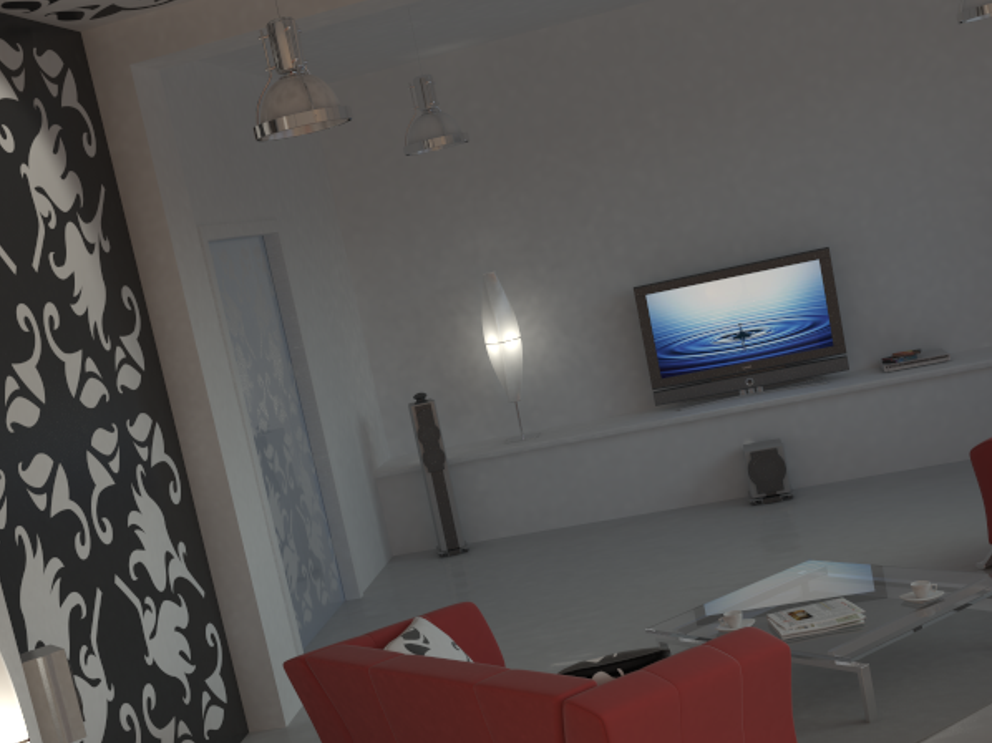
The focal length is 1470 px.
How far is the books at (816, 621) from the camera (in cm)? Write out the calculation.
Opposite edges: (773, 630), (862, 609)
Physical size ≈ 38.8 cm
Size in pixels = √((862 - 773)² + (630 - 609)²) = 91 px
Distance = focal length · physical size / size in pixels = 1470 · 38.8 / 91 = 626.8 cm
